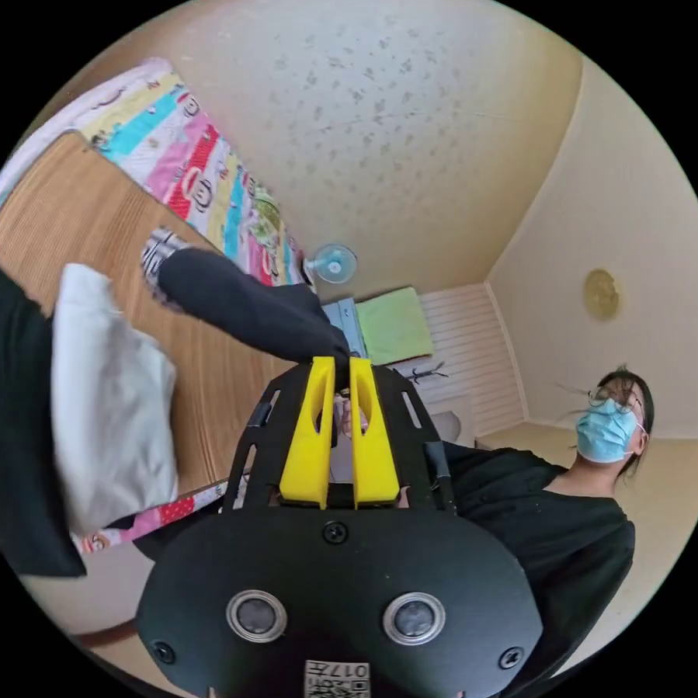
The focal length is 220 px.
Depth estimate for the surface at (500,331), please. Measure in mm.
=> 3140mm
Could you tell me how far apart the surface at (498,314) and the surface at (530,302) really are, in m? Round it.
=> 0.88m
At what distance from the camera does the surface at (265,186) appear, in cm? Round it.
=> 126cm
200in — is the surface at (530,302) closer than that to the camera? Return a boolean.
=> true
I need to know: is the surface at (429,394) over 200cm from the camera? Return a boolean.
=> true
